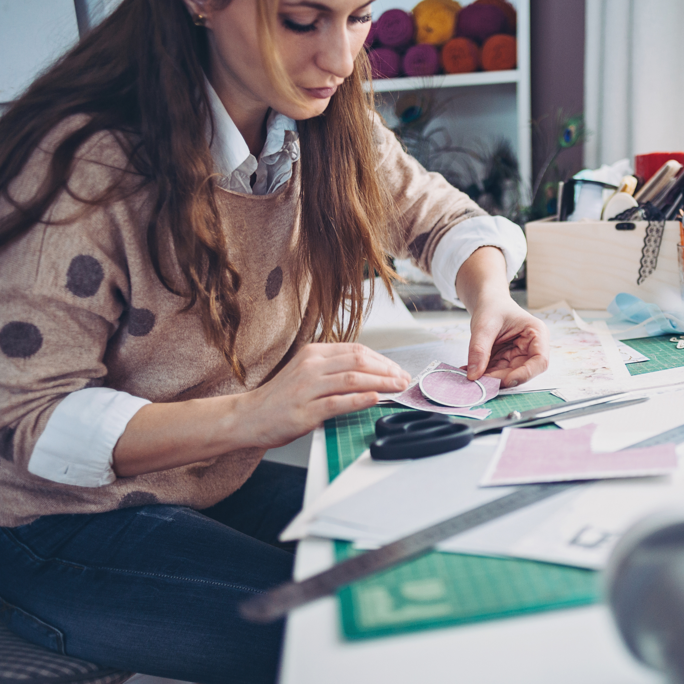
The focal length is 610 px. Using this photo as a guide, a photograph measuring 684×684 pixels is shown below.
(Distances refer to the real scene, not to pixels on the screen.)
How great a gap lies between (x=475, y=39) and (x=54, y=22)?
1032 mm

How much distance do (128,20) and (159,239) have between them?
0.24 meters

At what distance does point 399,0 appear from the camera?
61.2 inches

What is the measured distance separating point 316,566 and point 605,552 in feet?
0.55

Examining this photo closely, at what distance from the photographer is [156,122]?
0.63 m

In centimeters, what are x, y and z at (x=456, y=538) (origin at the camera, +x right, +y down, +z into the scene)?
(7, 12, 38)

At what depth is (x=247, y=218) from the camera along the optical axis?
2.47 ft

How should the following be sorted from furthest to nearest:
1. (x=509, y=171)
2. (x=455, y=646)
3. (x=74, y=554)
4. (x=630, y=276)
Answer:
(x=509, y=171)
(x=630, y=276)
(x=74, y=554)
(x=455, y=646)

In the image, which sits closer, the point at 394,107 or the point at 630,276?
the point at 630,276

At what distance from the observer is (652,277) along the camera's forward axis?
3.15ft

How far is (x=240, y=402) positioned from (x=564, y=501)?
1.00 feet

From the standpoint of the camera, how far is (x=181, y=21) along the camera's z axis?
0.64 meters

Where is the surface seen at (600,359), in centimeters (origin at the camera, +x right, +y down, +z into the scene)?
(31, 2, 74)

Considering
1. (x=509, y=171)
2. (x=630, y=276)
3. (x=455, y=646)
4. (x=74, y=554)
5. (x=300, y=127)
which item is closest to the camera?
(x=455, y=646)

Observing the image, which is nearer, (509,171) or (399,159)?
(399,159)

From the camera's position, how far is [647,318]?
2.84 feet

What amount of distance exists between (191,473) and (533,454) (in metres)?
0.43

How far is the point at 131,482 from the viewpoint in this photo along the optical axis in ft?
2.22

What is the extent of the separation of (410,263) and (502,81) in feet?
1.92

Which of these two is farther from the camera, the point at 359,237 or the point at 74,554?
the point at 359,237

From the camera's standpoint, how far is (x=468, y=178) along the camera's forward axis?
1614mm

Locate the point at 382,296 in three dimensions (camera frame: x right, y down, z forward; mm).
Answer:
(79, -89, 1196)

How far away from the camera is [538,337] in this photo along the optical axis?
706mm
